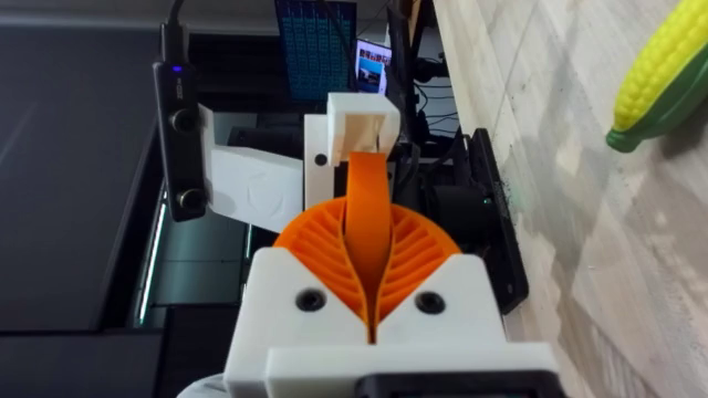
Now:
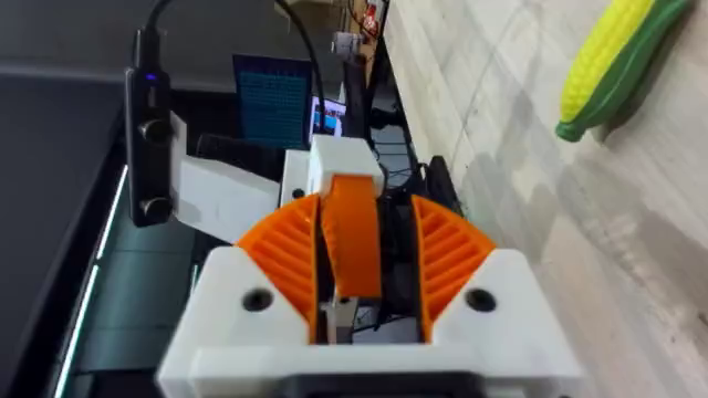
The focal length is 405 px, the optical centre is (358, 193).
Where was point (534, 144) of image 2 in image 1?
[584, 136]
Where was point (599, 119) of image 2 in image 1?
[657, 132]
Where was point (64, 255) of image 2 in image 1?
[133, 200]
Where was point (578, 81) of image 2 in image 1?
[635, 89]
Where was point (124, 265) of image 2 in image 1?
hidden
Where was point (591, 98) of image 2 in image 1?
[649, 111]
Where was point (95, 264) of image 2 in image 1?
[160, 207]
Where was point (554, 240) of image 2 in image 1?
[598, 245]
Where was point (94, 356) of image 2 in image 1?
[166, 289]
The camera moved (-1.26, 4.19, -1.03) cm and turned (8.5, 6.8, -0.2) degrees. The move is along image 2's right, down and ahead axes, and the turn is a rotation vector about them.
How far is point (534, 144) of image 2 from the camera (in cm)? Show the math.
Match in image 1: (584, 136)
Lens distortion: small
Corrected for the turn = (584, 136) rotated by (-8.5, -6.8, 0.2) degrees = (523, 199)
Disparity in y = 199 - 144 = 55 px
Pixels from centre = 199 - 193 = 6 px
Depth = (focal length * move down - pixels from centre * move ahead) / disparity = (405 * 4.19 - 6 * (-1.03)) / 55 = (1696.95 - (-6.18)) / 55 = 1703.13 / 55 = 31.0 cm
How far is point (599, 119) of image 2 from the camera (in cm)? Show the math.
Match in image 1: (657, 132)
Lens distortion: small
Corrected for the turn = (657, 132) rotated by (-8.5, -6.8, 0.2) degrees = (586, 196)
Disparity in y = 196 - 119 = 77 px
Pixels from centre = 196 - 193 = 3 px
Depth = (focal length * move down - pixels from centre * move ahead) / disparity = (405 * 4.19 - 3 * (-1.03)) / 77 = (1696.95 - (-3.09)) / 77 = 1700.04 / 77 = 22.1 cm
